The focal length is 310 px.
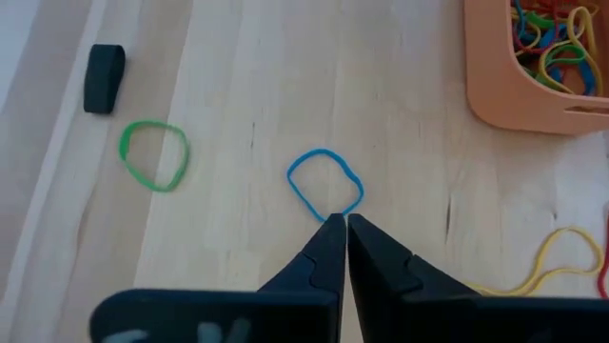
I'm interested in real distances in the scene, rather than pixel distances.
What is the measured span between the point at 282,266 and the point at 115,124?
0.594 ft

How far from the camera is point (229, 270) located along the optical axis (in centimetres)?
23.0

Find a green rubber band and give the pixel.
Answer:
(154,153)

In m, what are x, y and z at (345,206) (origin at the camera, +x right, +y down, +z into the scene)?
(0.030, 0.024, 0.243)

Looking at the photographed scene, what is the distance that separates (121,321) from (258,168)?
215 millimetres

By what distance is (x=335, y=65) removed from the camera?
274 mm

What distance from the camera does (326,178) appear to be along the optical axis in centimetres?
24.8

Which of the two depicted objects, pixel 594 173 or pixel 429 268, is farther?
pixel 594 173

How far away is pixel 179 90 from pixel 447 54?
9.51 inches

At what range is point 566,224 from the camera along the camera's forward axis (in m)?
0.24

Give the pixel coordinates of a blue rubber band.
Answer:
(325, 181)

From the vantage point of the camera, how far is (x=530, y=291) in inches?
9.08

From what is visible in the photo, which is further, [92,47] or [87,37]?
[87,37]

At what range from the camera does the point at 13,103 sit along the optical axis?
0.26 metres

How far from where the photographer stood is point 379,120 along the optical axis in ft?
0.86

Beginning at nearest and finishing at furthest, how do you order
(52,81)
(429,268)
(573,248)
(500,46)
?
1. (429,268)
2. (500,46)
3. (573,248)
4. (52,81)

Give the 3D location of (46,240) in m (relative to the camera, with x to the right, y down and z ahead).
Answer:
(-0.198, 0.050, 0.232)

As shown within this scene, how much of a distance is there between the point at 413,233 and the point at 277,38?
20.6 centimetres

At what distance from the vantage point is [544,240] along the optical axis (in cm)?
24.0
